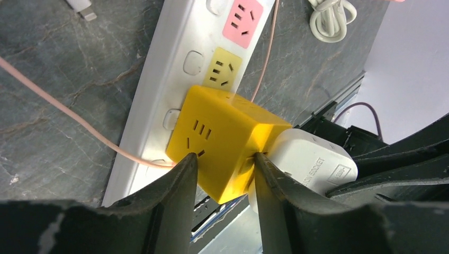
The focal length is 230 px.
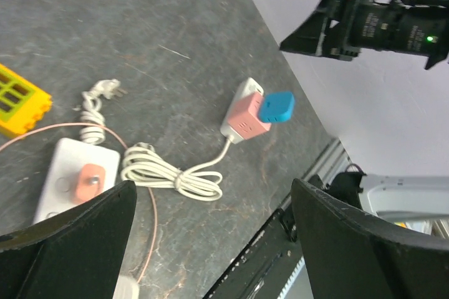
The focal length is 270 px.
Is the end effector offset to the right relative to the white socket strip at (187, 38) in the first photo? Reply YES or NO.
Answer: YES
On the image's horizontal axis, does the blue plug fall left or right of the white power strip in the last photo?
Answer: Right
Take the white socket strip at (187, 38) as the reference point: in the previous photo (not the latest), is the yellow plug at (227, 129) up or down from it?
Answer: Down
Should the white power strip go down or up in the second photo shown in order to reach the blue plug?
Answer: Up
